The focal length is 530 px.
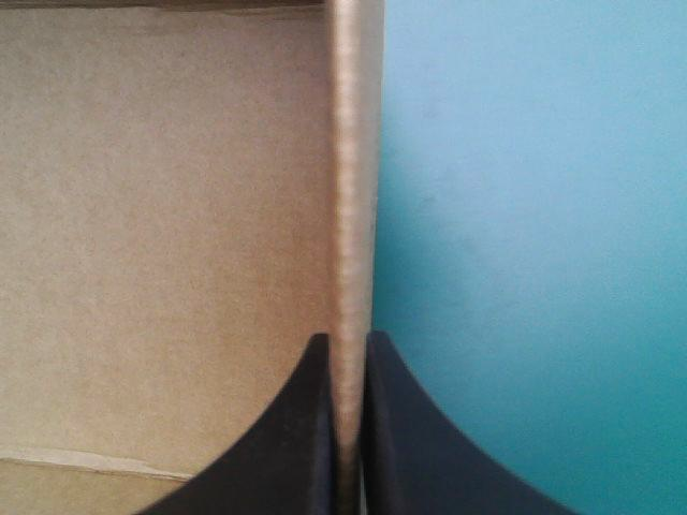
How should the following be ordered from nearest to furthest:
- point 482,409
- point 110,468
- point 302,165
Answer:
point 302,165
point 110,468
point 482,409

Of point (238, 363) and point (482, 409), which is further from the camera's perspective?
point (482, 409)

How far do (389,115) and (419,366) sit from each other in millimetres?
120

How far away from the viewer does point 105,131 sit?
0.17 m

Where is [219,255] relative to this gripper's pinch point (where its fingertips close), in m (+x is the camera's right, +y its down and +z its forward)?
(-0.043, -0.024, 0.056)

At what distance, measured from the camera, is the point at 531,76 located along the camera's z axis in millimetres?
243

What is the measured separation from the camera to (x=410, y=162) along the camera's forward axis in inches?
9.75

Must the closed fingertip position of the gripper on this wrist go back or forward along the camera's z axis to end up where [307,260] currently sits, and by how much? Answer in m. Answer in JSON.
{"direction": "forward", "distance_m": 0.052}

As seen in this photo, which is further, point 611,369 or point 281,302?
point 611,369

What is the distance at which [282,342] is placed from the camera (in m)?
0.18

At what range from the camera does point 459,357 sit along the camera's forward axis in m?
0.25

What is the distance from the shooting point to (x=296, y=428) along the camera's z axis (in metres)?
0.08

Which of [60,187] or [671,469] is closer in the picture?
[60,187]

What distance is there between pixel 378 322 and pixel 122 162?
13.7 centimetres

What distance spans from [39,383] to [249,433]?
162 mm

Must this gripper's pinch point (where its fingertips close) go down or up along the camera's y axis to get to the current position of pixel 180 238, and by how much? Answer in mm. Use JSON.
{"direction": "up", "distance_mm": 30}

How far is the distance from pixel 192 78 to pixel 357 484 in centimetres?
12.4

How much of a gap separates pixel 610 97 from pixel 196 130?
183mm

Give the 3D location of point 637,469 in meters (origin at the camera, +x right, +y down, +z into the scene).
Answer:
(0.138, 0.111, 0.250)

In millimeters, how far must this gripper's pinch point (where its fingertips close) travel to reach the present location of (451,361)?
144

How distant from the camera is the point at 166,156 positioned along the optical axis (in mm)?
171

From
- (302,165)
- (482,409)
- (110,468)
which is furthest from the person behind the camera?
(482,409)

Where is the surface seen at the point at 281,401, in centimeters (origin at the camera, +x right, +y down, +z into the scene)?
(-1.0, 2.8, 8.9)

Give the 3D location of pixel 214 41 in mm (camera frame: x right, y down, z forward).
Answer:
(-39, -58, 161)

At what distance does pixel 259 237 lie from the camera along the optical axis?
17.5cm

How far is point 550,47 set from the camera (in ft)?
0.79
